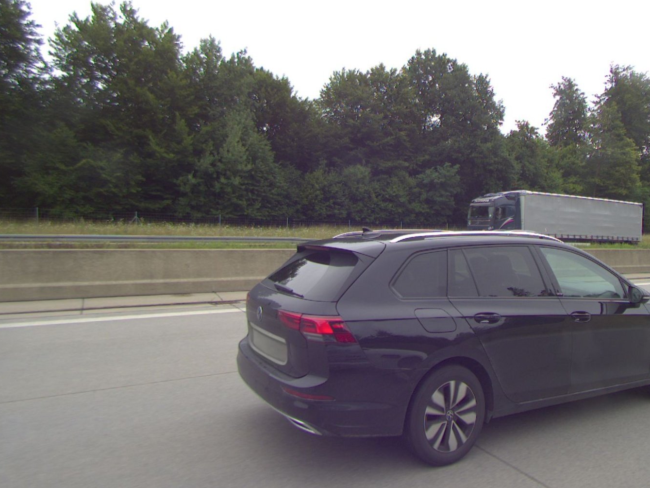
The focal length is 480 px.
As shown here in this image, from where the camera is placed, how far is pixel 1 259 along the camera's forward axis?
931 centimetres

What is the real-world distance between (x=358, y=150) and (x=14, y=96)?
32.9m

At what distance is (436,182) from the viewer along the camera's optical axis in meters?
53.8

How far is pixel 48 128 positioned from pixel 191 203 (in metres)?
12.8

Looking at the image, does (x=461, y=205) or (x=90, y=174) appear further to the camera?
(x=461, y=205)

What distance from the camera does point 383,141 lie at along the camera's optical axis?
5905 centimetres

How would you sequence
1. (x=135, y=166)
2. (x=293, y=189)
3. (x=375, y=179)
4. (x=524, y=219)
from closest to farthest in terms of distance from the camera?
(x=524, y=219), (x=135, y=166), (x=293, y=189), (x=375, y=179)

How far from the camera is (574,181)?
7232 centimetres

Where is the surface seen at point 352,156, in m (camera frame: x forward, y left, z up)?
(57.07, -3.39, 10.04)

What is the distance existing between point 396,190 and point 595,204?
23.3m

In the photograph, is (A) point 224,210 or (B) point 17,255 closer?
(B) point 17,255

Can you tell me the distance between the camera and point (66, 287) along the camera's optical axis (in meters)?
9.66

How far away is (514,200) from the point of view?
98.4 feet

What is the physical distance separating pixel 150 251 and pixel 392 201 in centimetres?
4490

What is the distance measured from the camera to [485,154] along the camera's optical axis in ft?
181

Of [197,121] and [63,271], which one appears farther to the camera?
[197,121]

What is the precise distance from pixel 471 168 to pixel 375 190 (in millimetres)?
12748

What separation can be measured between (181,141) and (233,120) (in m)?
5.43

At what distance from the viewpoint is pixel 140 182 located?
4528 centimetres

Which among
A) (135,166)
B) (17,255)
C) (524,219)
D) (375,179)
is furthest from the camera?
(375,179)

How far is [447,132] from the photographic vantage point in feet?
187

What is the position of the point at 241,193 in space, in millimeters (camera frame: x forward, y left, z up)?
(45592, 7683, 4564)

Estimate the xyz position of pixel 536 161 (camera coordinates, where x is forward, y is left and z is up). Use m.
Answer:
(65.48, -30.18, 11.30)
